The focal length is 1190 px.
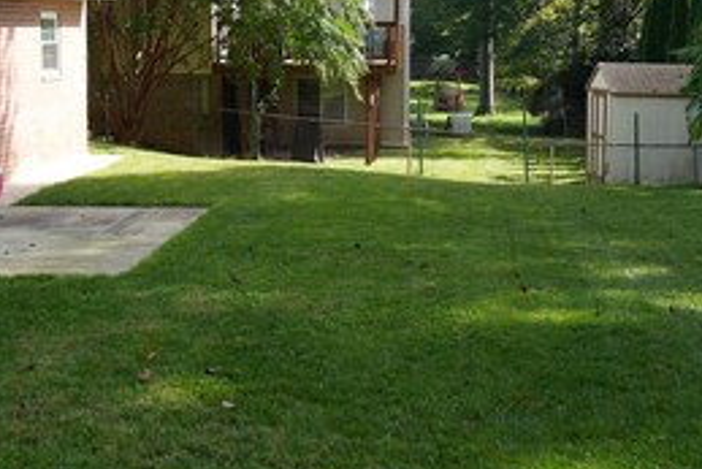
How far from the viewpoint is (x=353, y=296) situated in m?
9.29

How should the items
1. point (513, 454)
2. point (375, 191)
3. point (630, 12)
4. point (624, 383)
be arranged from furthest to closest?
point (630, 12)
point (375, 191)
point (624, 383)
point (513, 454)

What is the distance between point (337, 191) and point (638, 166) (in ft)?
31.0

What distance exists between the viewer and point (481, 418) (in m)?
6.61

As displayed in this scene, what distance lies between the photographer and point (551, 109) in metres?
39.1

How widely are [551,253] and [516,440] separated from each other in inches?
222

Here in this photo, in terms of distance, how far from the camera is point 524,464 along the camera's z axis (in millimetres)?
5915

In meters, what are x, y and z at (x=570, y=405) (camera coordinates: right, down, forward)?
(1.28, 1.00, 6.87)

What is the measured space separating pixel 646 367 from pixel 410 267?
3.33 metres

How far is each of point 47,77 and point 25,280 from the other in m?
9.42

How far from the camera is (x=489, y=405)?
6825 millimetres

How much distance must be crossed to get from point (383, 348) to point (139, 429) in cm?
207

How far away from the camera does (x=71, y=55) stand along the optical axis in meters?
19.6

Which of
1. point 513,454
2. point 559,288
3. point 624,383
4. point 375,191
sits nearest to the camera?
point 513,454

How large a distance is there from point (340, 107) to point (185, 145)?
5109mm

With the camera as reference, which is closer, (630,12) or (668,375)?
(668,375)

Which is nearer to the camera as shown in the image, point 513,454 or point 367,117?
point 513,454

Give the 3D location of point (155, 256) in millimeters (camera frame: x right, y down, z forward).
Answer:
(-1706, 189, 10738)

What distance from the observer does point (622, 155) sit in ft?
77.4

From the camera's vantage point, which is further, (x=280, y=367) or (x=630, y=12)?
(x=630, y=12)

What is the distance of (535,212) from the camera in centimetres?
1484

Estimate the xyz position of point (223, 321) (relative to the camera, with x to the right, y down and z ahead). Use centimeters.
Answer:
(-88, 60, 844)

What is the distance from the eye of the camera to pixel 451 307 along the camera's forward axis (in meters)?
9.05
